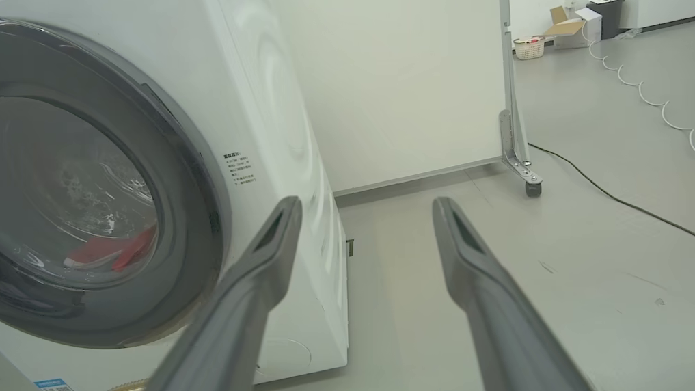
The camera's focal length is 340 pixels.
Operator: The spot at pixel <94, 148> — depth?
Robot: 18 in.
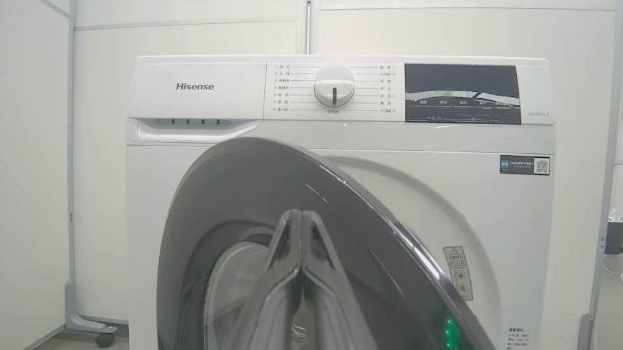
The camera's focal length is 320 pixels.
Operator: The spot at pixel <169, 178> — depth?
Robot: 16 in.
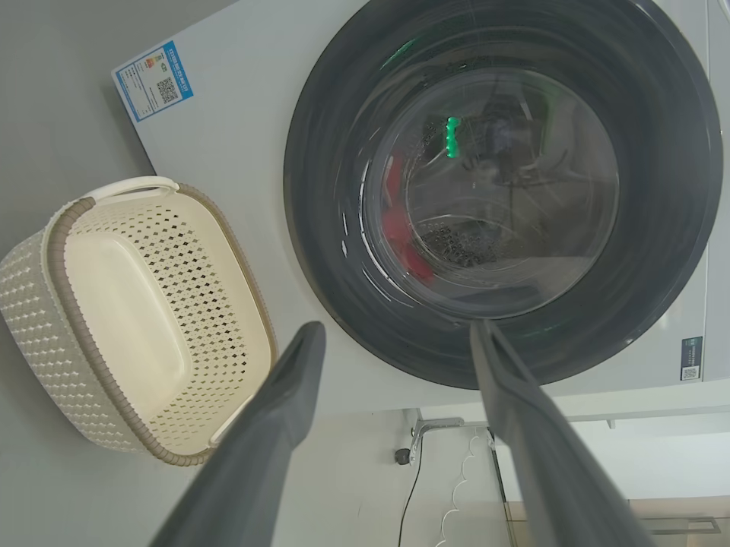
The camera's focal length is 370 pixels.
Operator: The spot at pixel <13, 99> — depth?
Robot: 16 in.
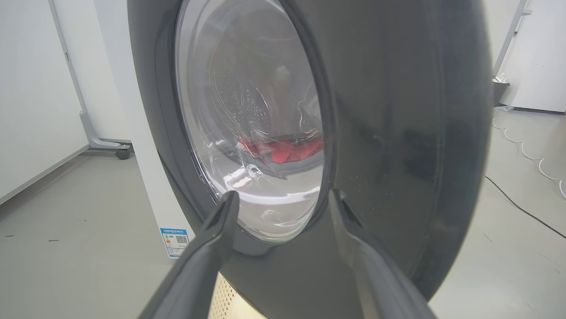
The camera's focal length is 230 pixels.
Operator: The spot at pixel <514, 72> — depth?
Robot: 83 in.
